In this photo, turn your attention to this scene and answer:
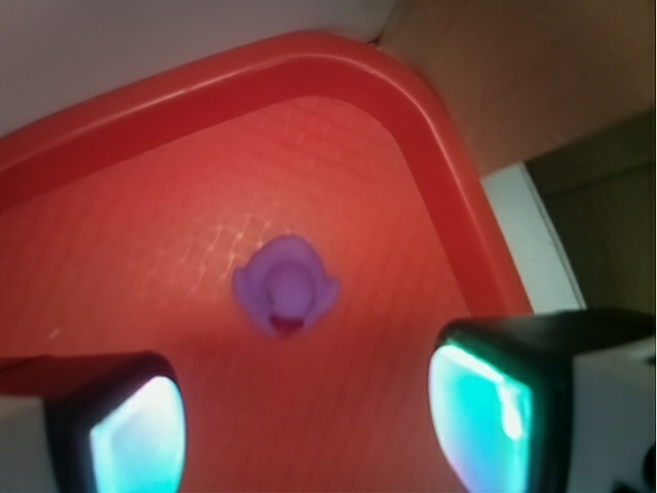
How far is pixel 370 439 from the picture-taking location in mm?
125

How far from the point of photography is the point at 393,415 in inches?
4.99

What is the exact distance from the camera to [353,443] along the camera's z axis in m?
0.123

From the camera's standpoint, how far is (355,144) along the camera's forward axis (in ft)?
0.440

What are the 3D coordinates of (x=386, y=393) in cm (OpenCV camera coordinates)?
(2.8, 5.4, 12.7)

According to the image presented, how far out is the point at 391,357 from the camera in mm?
129

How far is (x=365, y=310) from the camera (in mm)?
129

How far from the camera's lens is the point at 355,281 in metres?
0.129

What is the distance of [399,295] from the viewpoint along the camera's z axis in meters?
0.131

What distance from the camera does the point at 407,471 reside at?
12.5 centimetres

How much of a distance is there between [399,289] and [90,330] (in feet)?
0.372

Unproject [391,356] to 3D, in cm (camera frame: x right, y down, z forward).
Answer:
(3.0, 4.0, 12.9)

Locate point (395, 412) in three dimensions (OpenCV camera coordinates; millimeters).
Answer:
(32, 61, 127)
